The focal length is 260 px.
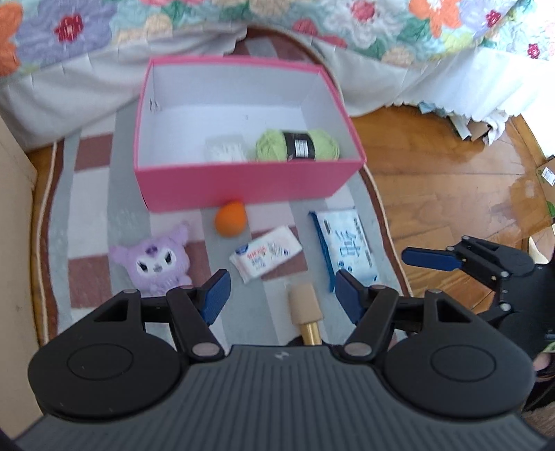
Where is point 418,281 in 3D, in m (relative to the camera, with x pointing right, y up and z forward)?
(0.257, -0.125, 0.425)

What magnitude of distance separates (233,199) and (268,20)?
1.036 ft

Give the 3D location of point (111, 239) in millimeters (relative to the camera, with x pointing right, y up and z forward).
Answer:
(-228, -34, 295)

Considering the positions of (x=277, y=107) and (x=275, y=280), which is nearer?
(x=275, y=280)

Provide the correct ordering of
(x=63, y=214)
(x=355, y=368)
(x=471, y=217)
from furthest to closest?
(x=471, y=217), (x=63, y=214), (x=355, y=368)

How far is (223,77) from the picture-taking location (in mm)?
377

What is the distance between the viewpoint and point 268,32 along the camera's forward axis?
1.291ft

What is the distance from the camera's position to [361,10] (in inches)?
12.23

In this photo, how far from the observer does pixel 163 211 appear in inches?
12.94

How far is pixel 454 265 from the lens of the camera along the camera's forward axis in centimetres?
19.2

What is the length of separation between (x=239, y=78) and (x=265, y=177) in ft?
0.669

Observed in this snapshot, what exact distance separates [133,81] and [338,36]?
362 mm

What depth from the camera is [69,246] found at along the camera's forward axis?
10.60 inches

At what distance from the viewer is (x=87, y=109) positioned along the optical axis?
1.039 ft

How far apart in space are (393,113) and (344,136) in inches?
14.19

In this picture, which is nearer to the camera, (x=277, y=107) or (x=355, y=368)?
(x=355, y=368)

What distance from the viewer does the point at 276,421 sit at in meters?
0.039

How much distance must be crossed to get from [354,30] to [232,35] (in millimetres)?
222

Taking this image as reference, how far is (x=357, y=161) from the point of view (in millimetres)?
327

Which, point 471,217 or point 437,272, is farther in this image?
point 471,217

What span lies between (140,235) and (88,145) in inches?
7.65

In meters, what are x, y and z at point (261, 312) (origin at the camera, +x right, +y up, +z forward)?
(-0.025, -0.127, 0.321)

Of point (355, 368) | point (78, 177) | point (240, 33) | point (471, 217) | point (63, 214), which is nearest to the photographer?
point (355, 368)
